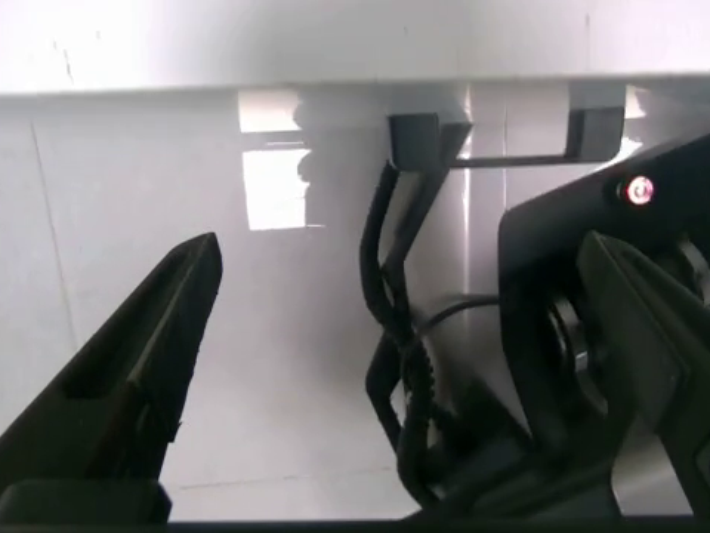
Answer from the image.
Can you see whether the spot at (681,433) or the spot at (179,285) is farther from the camera?
The spot at (179,285) is further away.
How far is the spot at (145,304) from where the picture was taken, in cm?
It's 10.1 centimetres away.
how about the spot at (685,353), is it farther than 6 centimetres from the camera
(yes/no)
Yes.
